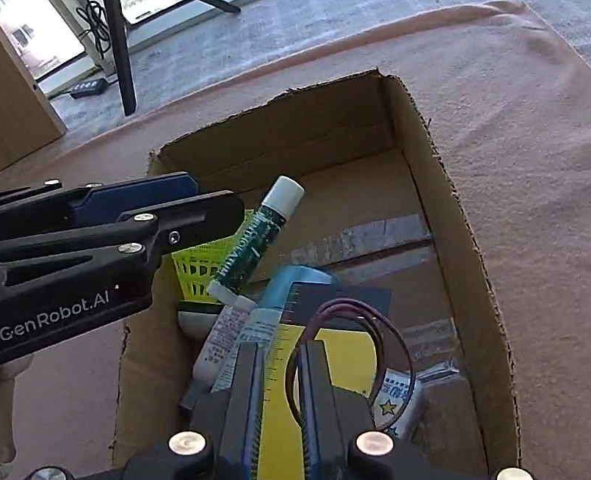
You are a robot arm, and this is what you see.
Find the real distance, not the image one, between the surface at (x=186, y=239) and the surface at (x=136, y=142). [centimeters] Reply in plain English.
Around 30.6 cm.
Which of the surface at (x=186, y=239) and the surface at (x=316, y=176) is the camera farther from? Reply in plain English.
I'd go with the surface at (x=316, y=176).
In this image, which is closer: the surface at (x=136, y=142) or the surface at (x=225, y=458)? Reply in plain English.
It looks like the surface at (x=225, y=458) is nearer.
From the camera, how far is the surface at (x=362, y=131)? [centimeters] Reply in plain English.
Its depth is about 29.4 cm.
Say how far the surface at (x=362, y=131) is from the surface at (x=225, y=458). [centimeters] Reply in plain English.
Somewhere around 25.2 cm.
